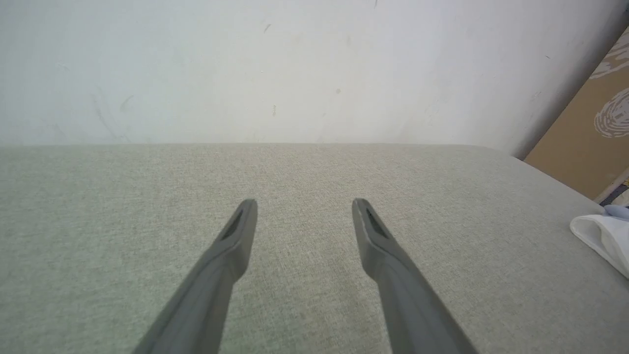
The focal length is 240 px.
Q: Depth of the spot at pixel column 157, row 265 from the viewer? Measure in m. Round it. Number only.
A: 0.15
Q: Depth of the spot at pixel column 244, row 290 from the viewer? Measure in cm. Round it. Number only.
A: 14
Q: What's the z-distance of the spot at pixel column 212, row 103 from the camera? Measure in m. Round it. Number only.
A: 0.40
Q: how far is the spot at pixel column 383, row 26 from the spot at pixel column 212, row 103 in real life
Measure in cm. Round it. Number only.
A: 33
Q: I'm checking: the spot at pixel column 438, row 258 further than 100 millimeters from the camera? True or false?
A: true
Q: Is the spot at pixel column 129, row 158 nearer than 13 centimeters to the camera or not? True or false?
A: false
